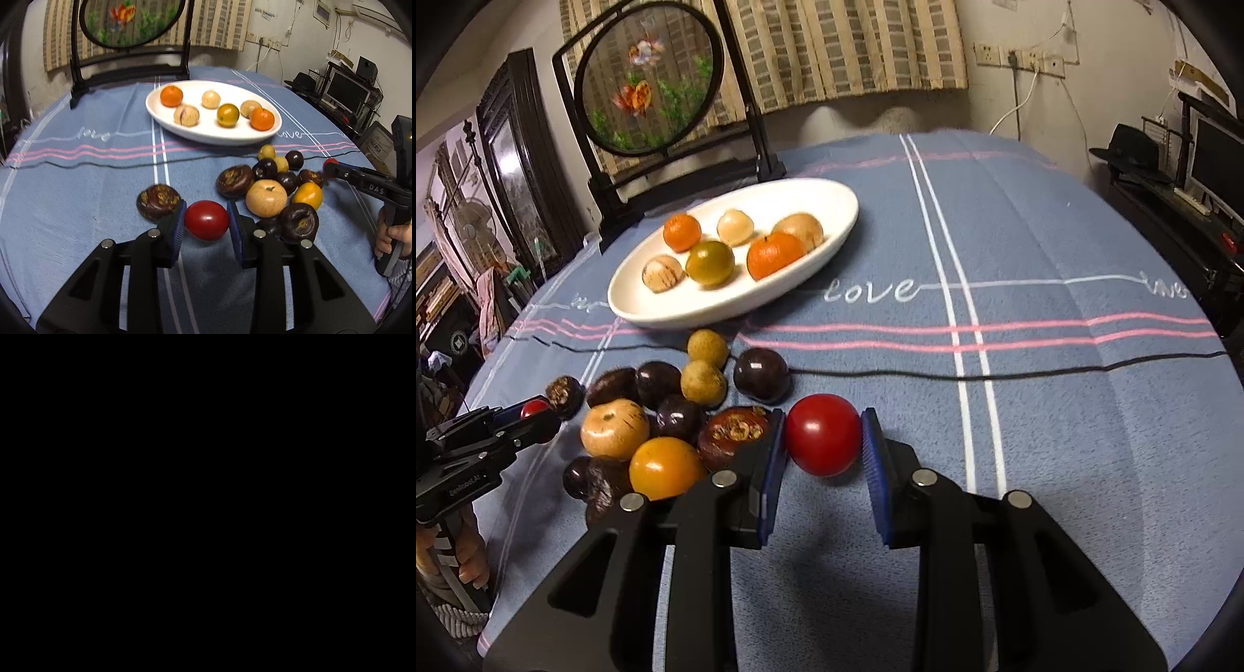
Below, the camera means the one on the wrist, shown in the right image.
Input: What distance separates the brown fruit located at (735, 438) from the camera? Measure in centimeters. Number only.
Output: 13.5
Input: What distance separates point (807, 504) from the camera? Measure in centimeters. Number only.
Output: 12.4
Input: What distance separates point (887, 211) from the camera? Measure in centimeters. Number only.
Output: 28.9
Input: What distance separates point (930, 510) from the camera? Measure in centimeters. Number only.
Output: 6.4
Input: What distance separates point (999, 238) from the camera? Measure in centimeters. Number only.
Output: 21.8
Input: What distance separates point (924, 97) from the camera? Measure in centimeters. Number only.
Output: 78.9
